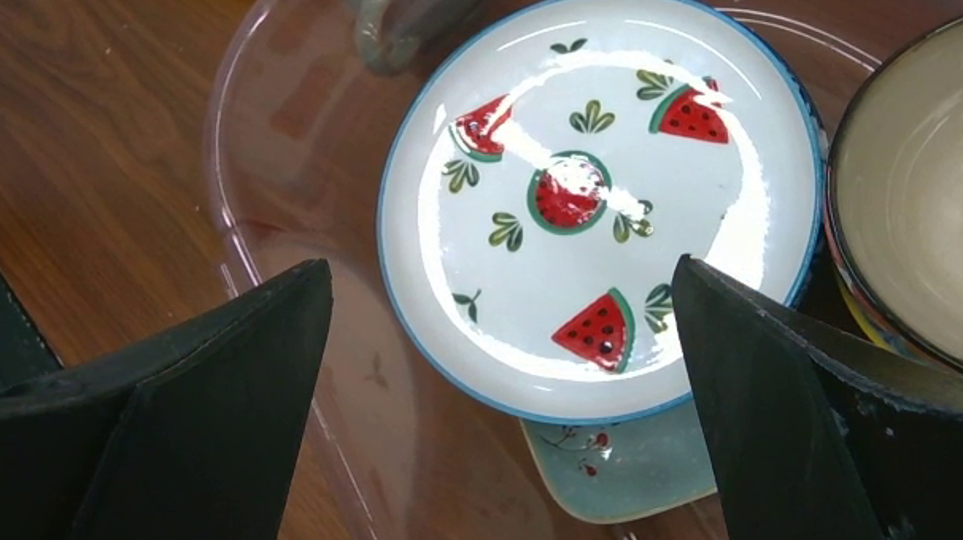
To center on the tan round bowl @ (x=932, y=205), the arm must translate right.
